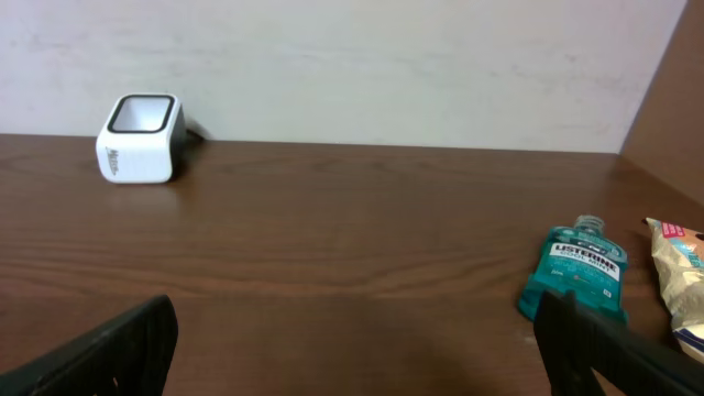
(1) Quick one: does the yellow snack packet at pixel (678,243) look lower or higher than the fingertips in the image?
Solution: Higher
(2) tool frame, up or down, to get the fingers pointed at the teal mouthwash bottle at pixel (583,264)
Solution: down
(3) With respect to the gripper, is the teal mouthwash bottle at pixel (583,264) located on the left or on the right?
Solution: right
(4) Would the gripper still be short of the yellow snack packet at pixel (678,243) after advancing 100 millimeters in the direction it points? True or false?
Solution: True
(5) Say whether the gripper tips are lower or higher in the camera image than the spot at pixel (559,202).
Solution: Lower
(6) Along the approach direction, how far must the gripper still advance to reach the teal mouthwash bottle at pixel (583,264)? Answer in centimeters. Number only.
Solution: 20.1
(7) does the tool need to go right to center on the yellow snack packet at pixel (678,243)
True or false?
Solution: True
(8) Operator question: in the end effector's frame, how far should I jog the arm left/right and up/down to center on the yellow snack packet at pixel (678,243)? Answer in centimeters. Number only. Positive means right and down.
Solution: (33.5, 12.3)
